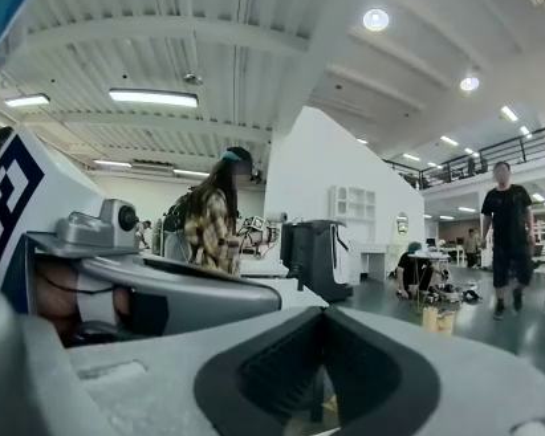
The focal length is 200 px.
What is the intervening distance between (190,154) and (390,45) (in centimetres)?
610.3

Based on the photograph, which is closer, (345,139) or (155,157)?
(345,139)

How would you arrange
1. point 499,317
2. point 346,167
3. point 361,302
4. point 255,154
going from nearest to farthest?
point 499,317
point 361,302
point 346,167
point 255,154

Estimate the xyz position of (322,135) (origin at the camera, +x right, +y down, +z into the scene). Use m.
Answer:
(0.992, -1.719, 3.862)

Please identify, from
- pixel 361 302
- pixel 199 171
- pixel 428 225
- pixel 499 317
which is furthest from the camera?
pixel 428 225

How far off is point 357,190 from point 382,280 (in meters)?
1.899

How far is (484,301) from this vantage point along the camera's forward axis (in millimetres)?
1588

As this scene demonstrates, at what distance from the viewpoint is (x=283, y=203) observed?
114.91 inches

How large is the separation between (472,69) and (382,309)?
7.457 meters

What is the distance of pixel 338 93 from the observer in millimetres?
6164

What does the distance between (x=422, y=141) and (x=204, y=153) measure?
7.637 meters

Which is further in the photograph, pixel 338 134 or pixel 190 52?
pixel 338 134

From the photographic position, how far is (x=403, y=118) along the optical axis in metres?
6.604

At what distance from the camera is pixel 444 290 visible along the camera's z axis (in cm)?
207.2

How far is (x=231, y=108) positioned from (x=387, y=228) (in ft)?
12.800

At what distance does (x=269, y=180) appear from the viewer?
2.900 metres

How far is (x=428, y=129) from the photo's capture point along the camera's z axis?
18.529 feet

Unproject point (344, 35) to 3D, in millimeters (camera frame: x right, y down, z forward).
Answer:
(451, -1384, 1102)

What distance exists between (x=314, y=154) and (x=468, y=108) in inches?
234.74

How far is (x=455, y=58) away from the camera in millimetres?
3205

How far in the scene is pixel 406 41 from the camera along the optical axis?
3449 millimetres

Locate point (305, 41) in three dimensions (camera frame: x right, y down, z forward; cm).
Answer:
(20.5, -158.3, 142.4)

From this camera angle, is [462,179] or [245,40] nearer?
[245,40]
